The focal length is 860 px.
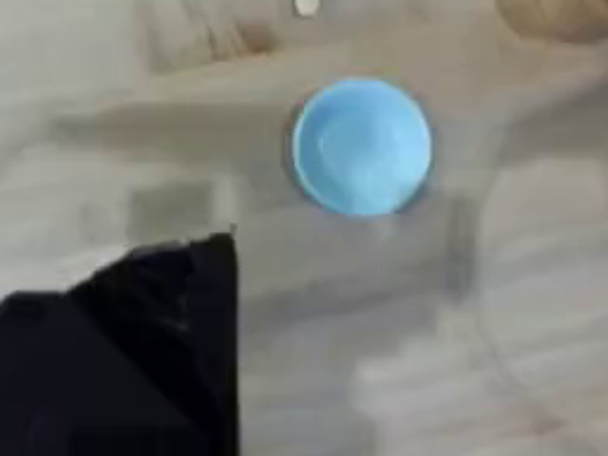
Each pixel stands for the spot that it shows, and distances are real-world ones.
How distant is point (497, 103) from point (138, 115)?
20.7cm

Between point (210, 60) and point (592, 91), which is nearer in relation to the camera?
point (210, 60)

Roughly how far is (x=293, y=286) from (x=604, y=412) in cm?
19.9

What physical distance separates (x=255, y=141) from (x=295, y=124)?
0.082 ft

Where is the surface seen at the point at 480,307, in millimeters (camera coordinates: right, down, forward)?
(102, 46, 514)

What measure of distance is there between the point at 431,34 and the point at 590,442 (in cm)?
25.7

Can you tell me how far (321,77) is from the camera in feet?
1.62

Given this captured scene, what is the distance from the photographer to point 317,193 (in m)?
0.49

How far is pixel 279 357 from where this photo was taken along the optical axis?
0.50m

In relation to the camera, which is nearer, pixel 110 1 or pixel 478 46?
pixel 110 1

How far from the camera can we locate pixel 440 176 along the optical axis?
0.51 metres

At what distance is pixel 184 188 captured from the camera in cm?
48.6

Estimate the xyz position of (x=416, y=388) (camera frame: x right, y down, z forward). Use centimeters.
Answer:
(6.4, 9.2, 51.1)

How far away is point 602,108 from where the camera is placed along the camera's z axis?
0.52 meters

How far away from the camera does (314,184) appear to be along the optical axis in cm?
48.7

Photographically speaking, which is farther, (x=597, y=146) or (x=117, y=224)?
(x=597, y=146)

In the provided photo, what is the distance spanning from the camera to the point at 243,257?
492mm

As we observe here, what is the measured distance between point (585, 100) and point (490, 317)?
0.14 metres

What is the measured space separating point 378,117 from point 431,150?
3.6cm

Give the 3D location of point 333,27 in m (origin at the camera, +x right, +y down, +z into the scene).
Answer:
(0.017, -0.115, 0.493)

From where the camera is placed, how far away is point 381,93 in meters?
0.49
